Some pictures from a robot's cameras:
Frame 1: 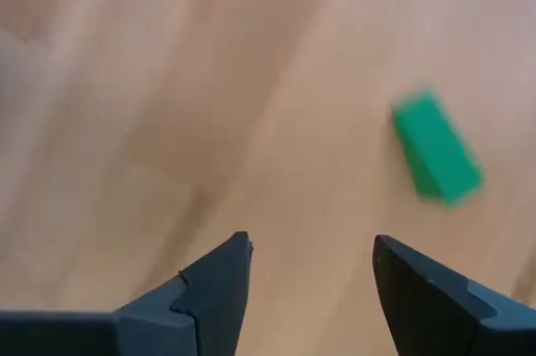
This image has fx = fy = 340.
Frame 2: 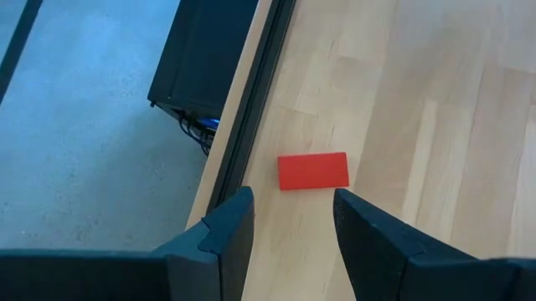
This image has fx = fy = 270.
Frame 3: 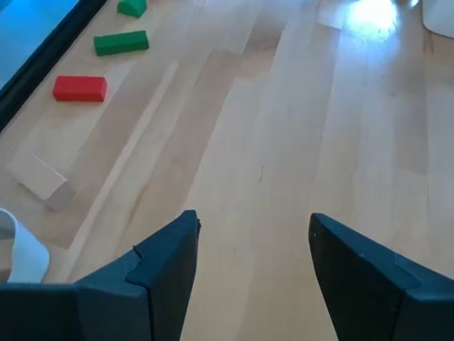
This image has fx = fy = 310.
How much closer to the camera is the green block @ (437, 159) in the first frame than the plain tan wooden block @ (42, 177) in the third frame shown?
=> 12.2 cm
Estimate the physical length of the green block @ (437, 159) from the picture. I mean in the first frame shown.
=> ~6.6 cm
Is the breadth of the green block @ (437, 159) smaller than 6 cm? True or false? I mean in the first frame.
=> true
